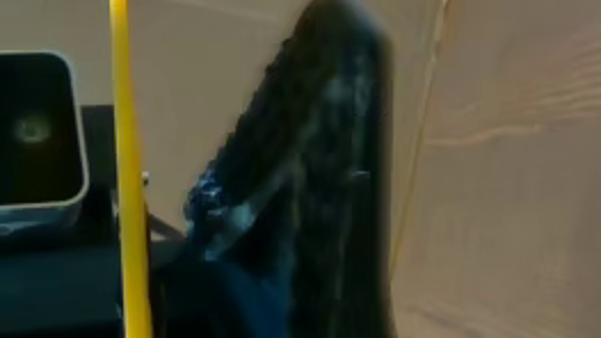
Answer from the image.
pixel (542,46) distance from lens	74 cm
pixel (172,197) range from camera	92 cm
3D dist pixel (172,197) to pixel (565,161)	45 cm
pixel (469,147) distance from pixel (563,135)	17 cm
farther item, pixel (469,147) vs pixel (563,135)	pixel (469,147)
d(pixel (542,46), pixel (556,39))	2 cm
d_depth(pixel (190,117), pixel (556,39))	21 cm
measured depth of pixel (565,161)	65 cm
